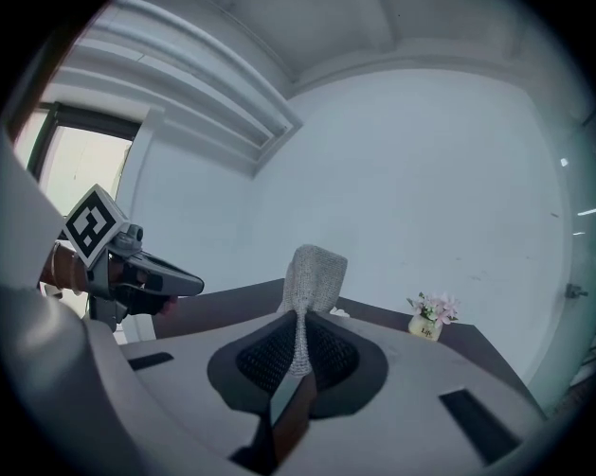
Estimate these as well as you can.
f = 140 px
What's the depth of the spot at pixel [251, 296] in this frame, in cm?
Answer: 64.4 centimetres
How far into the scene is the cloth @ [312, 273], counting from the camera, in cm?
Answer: 12.1 centimetres
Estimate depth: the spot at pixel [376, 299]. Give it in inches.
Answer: 26.9 inches
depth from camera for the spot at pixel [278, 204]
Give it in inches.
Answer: 45.8 inches
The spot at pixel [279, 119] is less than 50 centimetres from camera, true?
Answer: nope
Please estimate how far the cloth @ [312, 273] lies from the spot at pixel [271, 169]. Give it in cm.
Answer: 136.3 centimetres
